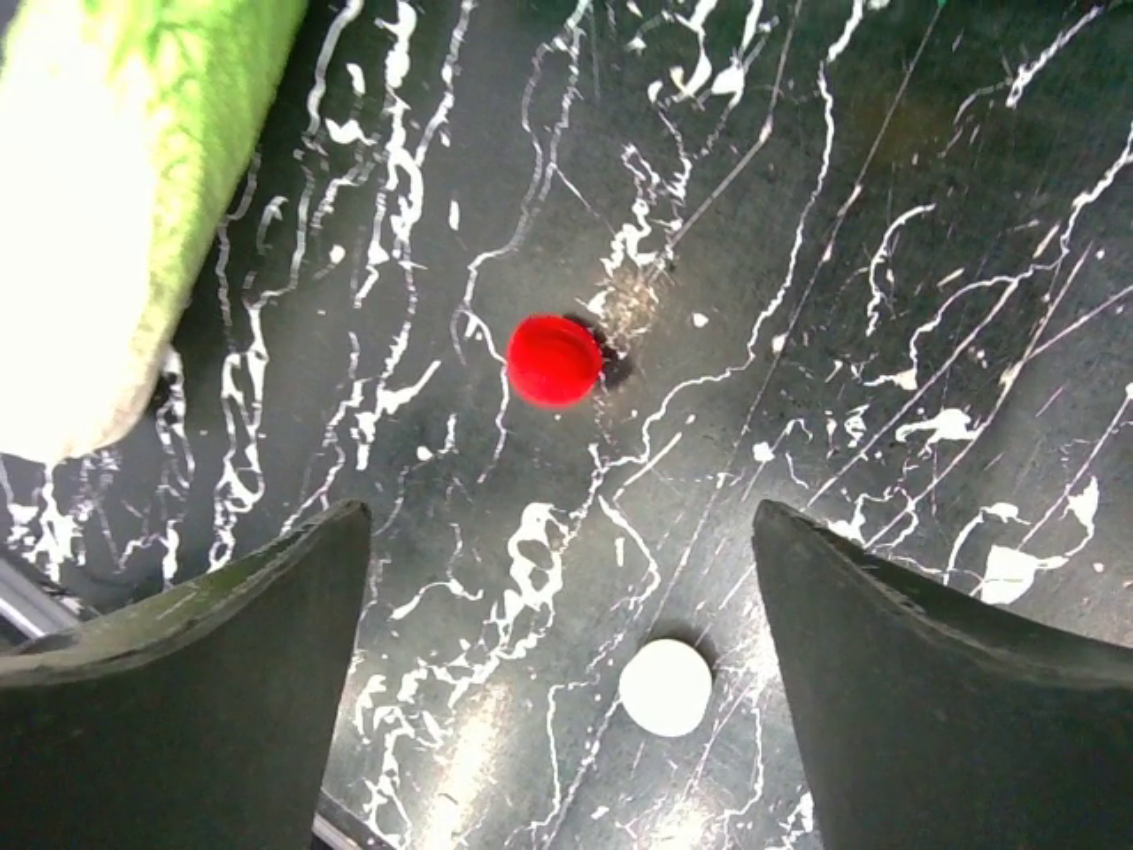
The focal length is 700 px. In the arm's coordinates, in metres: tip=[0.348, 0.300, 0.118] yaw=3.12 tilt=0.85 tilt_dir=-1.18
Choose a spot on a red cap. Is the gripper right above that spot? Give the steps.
Red cap: at (553, 353)
Spot straight below the gripper: (691, 457)
Gap right in the picture ≈ -0.038 m
Gap up in the picture ≈ 0.036 m
Picture right, in the arm's axes = (cos(yaw), sin(yaw)) = (cos(3.12), sin(3.12)) = (-1.000, 0.022)
Picture up, in the arm's axes = (-sin(yaw), cos(yaw)) = (-0.022, -1.000)
Move = gap right × picture right + gap up × picture up = -0.038 × (-1.000, 0.022) + 0.036 × (-0.022, -1.000) = (0.037, -0.037) m
Goal = tip + move = (0.348, 0.300) + (0.037, -0.037) = (0.385, 0.263) m
Length of the move = √(0.037² + (-0.037)²) = 0.052 m
Lined up (within 0.02 m)? 0.052 ≥ 0.02, so no
